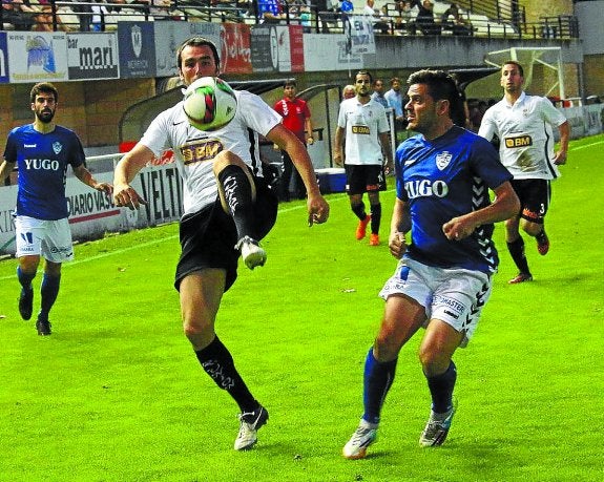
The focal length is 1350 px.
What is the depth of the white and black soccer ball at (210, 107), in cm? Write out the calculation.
Edges: (182, 104), (237, 104)
Physical size ~ 29.2 cm
Size in pixels = 237 - 182 = 55 px
Depth = focal length * physical size / size in pixels = 1350 * 29.2 / 55 = 716.7 cm
